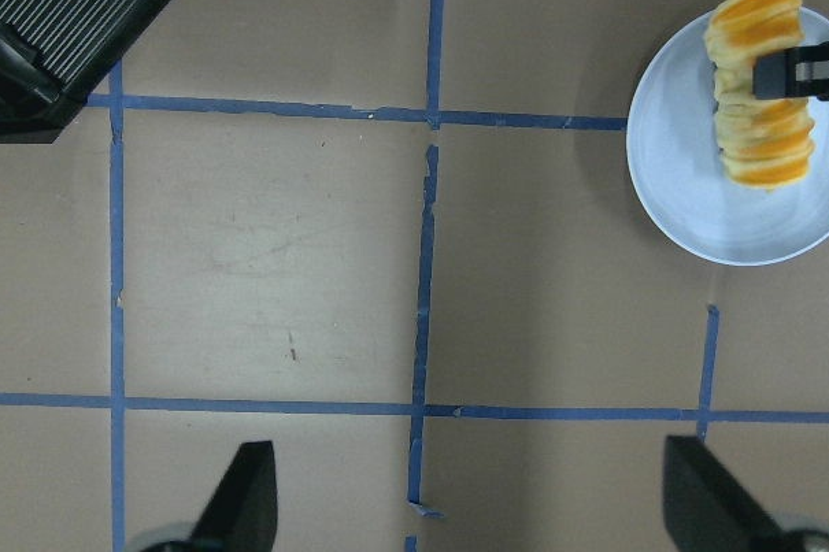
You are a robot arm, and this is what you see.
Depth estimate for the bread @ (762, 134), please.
around 45.3 cm

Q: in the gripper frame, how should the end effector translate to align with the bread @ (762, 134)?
23.6 cm to the right, then 9.1 cm up

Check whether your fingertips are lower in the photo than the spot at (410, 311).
yes

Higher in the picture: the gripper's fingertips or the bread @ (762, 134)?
the bread @ (762, 134)

